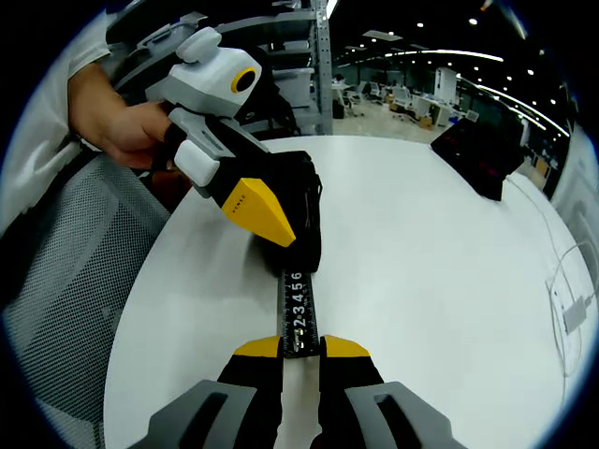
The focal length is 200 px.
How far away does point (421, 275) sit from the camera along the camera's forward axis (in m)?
0.160

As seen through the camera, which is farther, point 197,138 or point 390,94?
point 390,94

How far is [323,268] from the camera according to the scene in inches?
6.92

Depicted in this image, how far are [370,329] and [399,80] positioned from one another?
5.844 m

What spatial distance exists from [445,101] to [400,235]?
5345mm

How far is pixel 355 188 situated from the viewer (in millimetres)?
260

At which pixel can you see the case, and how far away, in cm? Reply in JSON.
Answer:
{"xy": [298, 208], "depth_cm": 14.4}

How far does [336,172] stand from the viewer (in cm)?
29.3

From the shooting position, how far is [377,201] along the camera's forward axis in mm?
237

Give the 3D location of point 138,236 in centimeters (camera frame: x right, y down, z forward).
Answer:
(-23.7, -0.3, 21.6)

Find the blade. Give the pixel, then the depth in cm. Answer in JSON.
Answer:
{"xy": [298, 313], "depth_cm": 12.1}

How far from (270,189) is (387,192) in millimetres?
181

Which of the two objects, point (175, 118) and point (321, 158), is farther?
point (321, 158)

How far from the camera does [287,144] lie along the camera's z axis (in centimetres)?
40.0

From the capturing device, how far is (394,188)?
0.841ft

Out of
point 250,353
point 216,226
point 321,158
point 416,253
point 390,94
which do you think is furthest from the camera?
point 390,94

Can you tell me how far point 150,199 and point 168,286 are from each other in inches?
6.45

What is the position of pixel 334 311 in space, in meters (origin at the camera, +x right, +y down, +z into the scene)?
(0.026, 0.058, 0.147)

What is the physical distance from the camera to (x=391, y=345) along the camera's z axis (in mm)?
122
